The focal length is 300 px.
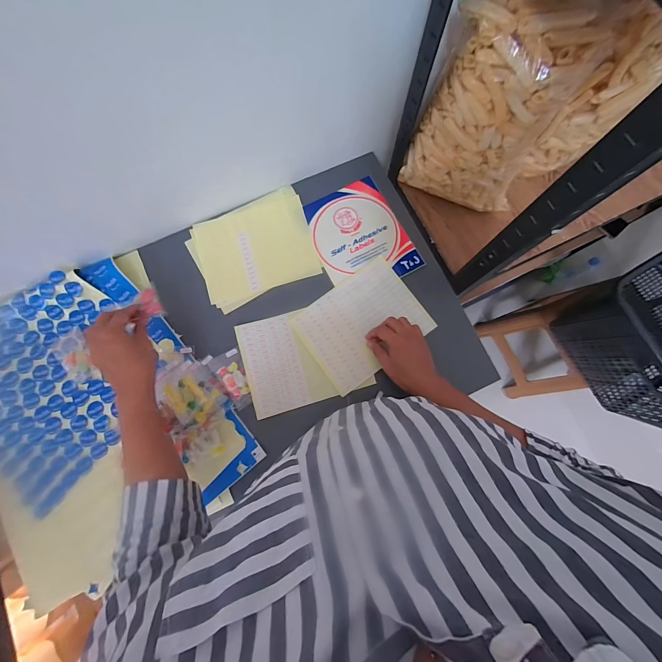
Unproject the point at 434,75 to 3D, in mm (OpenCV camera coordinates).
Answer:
(156, -385, 455)

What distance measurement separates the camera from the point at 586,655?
0.127m

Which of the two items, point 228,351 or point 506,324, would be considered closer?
point 228,351

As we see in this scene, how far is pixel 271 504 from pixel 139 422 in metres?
0.229

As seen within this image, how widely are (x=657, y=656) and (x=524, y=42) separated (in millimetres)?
516

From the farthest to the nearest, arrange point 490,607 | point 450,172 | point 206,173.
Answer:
1. point 206,173
2. point 450,172
3. point 490,607

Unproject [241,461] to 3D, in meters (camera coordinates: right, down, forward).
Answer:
(-0.143, 0.210, 0.485)

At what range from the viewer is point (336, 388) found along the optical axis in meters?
0.506

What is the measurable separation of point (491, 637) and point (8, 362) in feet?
2.368

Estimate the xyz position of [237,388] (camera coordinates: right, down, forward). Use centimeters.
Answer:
(-15.2, 9.4, 49.1)

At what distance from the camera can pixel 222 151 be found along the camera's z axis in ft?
1.787

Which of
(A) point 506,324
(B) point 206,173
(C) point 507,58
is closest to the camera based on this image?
(C) point 507,58

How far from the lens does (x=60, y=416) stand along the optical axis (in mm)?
490

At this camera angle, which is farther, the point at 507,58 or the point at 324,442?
the point at 507,58

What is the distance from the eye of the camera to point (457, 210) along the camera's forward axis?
0.603 metres

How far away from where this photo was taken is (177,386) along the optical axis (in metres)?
0.473

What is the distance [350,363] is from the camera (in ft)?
1.680

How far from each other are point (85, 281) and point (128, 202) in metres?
0.156

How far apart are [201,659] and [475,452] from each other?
221 mm

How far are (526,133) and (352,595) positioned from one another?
0.553m

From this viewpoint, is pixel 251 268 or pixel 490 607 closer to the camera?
pixel 490 607

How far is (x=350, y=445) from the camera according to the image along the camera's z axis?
0.275 metres

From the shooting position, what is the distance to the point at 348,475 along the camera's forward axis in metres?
0.243
